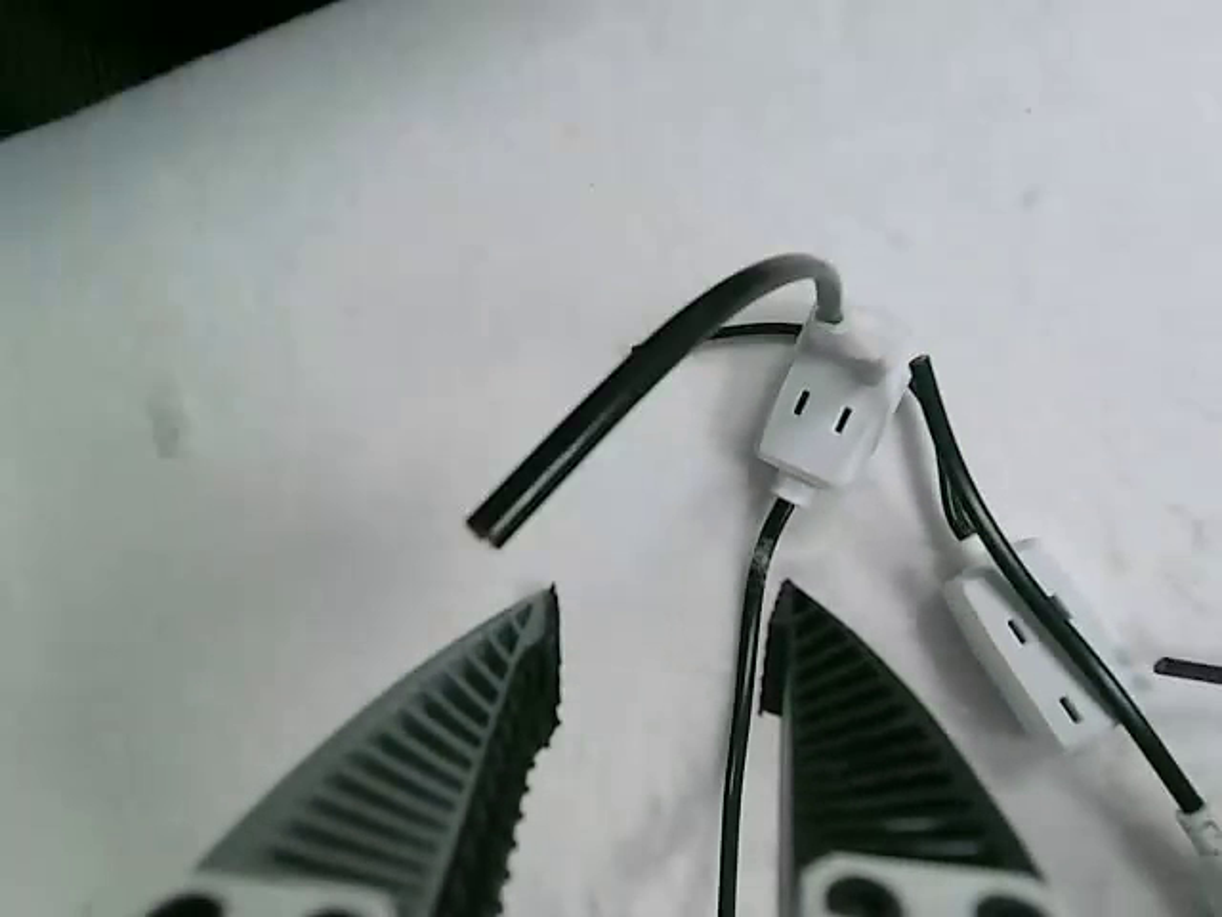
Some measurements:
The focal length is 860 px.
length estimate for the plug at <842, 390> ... 5 centimetres
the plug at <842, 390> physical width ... 3 centimetres
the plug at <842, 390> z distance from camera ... 23 centimetres
